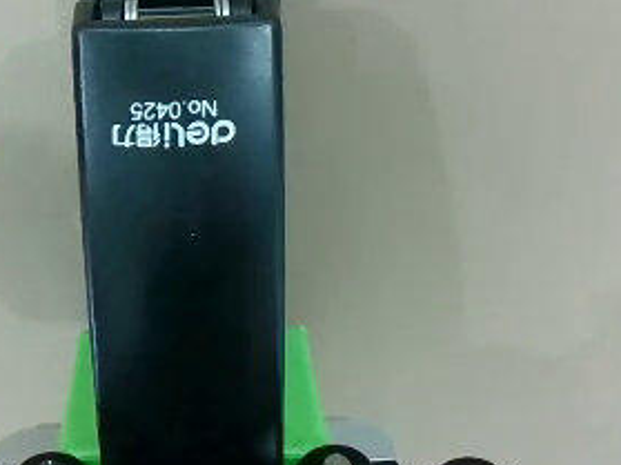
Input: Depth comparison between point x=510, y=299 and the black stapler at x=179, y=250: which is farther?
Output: point x=510, y=299
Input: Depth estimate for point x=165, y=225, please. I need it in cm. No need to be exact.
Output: 10 cm
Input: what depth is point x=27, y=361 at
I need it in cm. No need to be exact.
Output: 17 cm
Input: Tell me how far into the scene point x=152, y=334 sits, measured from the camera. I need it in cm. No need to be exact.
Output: 10 cm
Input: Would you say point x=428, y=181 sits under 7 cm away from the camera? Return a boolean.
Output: false
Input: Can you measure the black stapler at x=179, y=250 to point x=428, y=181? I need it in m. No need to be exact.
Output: 0.07 m
